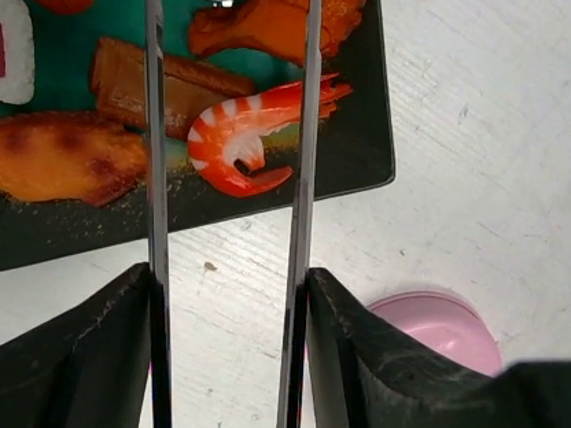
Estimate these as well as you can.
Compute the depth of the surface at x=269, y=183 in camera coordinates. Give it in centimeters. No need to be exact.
24 cm
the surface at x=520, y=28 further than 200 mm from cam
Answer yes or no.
yes
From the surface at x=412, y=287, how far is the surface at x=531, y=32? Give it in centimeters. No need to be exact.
15 cm
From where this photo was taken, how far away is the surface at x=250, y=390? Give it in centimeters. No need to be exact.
32 cm
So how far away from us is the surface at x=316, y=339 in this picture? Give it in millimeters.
123 mm
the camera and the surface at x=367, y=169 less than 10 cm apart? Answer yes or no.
no
